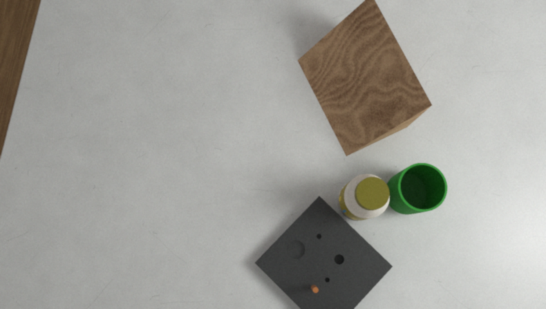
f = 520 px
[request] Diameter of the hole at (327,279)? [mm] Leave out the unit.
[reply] 5
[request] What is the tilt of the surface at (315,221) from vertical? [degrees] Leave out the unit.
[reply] 90
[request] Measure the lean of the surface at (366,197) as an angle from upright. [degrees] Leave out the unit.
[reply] 90
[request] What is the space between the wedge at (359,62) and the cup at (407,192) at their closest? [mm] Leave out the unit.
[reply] 41
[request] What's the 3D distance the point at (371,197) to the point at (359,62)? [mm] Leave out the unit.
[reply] 146
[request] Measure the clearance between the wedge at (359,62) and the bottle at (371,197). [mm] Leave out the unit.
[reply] 29
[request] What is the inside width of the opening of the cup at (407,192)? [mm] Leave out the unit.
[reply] 43
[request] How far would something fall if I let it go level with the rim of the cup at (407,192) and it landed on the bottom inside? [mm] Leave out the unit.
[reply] 63
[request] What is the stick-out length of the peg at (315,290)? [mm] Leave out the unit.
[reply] 29
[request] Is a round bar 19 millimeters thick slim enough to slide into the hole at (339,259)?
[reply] No
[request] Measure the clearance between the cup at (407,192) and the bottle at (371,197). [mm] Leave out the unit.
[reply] 9
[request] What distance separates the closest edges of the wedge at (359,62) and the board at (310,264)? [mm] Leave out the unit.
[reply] 54
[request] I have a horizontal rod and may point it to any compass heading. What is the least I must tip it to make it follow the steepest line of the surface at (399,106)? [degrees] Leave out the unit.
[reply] 52
